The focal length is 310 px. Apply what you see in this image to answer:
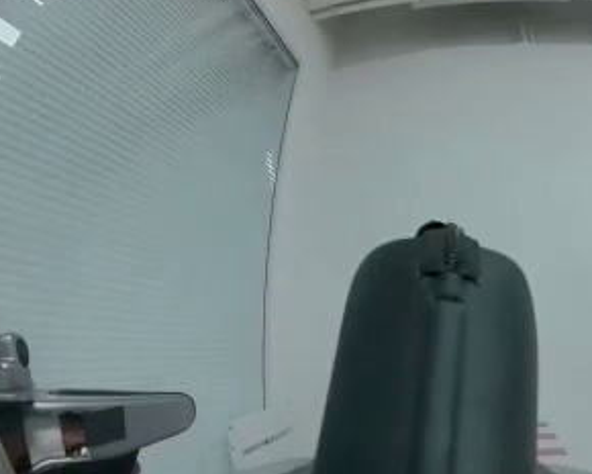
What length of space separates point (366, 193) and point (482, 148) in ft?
1.82

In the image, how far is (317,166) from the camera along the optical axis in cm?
160.0

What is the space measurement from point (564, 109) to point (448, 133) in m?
0.56

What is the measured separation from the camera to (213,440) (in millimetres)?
873

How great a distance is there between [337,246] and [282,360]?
544 mm

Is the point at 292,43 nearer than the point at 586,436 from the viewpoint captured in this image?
No

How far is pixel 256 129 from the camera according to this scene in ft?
4.10

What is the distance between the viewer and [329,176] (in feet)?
5.07

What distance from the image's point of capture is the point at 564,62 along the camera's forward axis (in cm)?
109.9

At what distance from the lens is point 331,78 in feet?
5.81

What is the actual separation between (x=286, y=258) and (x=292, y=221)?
0.17 metres

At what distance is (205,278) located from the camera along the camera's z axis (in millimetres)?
991

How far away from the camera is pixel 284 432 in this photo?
42.29 inches

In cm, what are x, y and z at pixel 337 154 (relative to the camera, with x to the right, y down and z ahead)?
(18.9, -40.9, 156.5)

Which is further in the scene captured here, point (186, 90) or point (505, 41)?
point (505, 41)

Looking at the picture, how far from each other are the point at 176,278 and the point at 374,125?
112.8cm

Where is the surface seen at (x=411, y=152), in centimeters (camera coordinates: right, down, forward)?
(49.3, -40.2, 135.5)

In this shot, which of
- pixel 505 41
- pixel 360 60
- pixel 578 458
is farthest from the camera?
pixel 360 60

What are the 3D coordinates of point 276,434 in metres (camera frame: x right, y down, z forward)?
(-0.118, 0.703, 1.037)

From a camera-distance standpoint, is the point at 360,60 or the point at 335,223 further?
the point at 360,60

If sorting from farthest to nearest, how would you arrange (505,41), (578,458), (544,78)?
(505,41) → (544,78) → (578,458)

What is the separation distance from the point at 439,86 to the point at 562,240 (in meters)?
0.96

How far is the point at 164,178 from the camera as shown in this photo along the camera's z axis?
91.8cm
